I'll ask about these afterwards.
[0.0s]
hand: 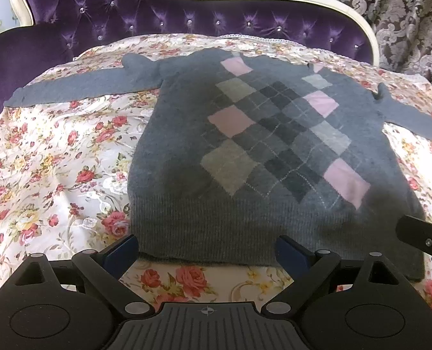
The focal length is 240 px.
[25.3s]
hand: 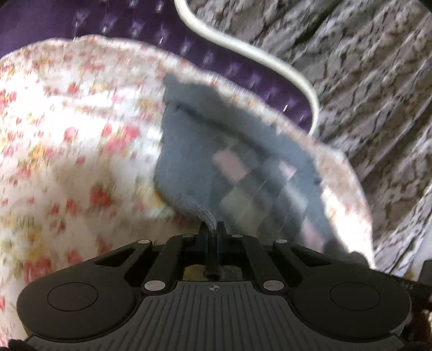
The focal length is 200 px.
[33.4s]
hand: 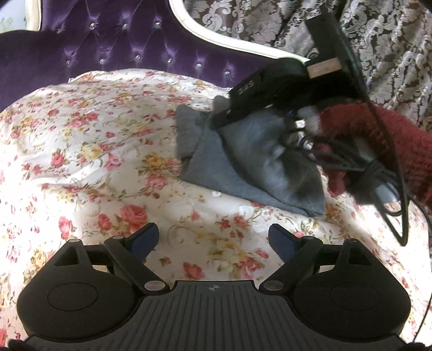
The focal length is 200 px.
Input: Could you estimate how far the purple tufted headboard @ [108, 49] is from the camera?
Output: Maybe 43.4 centimetres.
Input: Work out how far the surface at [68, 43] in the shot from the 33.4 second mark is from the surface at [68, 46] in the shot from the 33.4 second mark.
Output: I'd say 1.1 centimetres.
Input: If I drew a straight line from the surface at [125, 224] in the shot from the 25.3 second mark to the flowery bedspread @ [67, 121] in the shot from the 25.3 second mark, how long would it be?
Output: 16.4 centimetres
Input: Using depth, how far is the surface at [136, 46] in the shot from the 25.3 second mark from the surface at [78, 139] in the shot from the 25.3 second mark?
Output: Around 45.7 centimetres.
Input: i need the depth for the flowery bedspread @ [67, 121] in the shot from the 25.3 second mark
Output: Looks like 19.5 centimetres.
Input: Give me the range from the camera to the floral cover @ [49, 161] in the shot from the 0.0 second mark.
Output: It's 28.4 centimetres away.
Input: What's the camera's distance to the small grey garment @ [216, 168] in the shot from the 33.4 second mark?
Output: Close to 24.3 centimetres.
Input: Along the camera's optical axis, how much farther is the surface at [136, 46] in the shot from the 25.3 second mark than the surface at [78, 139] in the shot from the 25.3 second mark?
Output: Estimated 28.1 centimetres.
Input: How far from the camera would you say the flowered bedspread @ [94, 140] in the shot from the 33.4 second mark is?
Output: The flowered bedspread @ [94, 140] in the shot from the 33.4 second mark sits about 23.0 centimetres away.
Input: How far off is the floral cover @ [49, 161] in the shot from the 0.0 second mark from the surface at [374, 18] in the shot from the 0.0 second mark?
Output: That's roughly 103.6 centimetres.
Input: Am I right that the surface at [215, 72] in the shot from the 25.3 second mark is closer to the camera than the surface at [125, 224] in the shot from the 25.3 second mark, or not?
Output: no
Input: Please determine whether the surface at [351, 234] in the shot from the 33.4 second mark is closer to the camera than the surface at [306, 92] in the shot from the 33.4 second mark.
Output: no
